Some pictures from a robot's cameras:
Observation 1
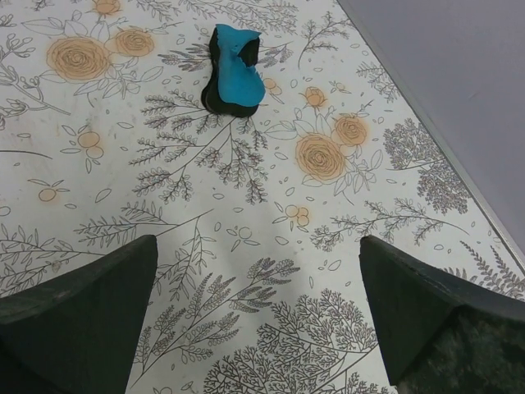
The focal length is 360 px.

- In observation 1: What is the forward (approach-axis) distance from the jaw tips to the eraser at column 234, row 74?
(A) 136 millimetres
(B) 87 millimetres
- A
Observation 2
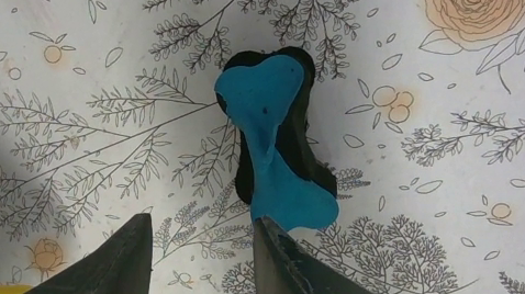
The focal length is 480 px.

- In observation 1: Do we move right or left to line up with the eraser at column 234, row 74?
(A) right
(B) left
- B
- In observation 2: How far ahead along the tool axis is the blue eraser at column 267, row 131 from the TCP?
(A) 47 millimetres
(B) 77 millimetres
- A
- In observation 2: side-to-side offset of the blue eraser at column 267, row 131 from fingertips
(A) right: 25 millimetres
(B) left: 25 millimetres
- A
